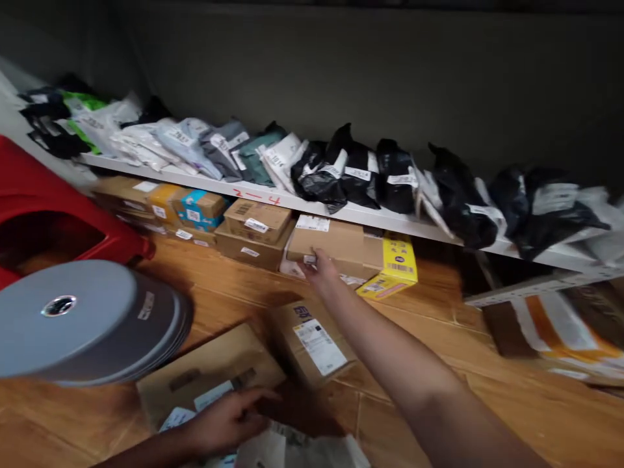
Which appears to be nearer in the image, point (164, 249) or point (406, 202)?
point (406, 202)

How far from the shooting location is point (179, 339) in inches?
18.24

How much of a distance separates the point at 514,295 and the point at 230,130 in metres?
1.007

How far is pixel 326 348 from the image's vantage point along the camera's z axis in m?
0.501

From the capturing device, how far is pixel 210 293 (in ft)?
1.980

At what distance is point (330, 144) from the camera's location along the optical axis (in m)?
0.603

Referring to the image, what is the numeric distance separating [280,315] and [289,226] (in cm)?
32.3

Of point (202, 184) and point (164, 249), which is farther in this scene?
point (164, 249)

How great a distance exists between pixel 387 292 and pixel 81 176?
1157 mm

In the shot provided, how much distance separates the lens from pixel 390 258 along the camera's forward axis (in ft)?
2.003

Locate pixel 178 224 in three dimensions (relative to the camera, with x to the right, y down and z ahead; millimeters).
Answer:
(-459, -43, 628)

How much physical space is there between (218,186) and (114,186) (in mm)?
402

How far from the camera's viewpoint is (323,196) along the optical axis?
0.490 metres

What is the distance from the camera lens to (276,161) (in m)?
0.457

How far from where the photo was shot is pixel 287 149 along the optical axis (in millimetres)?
492

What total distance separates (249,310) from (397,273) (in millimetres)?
442

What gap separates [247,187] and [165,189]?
0.876 feet

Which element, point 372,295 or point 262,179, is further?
point 372,295

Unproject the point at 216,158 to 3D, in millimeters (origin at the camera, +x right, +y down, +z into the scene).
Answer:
(-225, -239, 446)

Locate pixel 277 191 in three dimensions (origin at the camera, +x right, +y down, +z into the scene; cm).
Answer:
(-9.2, -14.7, 52.0)

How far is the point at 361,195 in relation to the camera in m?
0.505
